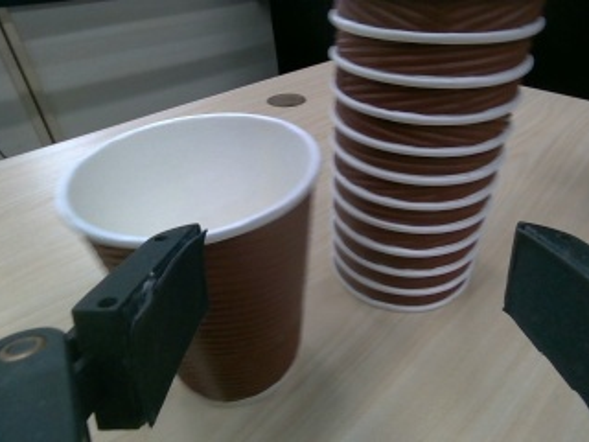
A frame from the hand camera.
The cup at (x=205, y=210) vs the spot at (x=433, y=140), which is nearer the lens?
spot at (x=433, y=140)
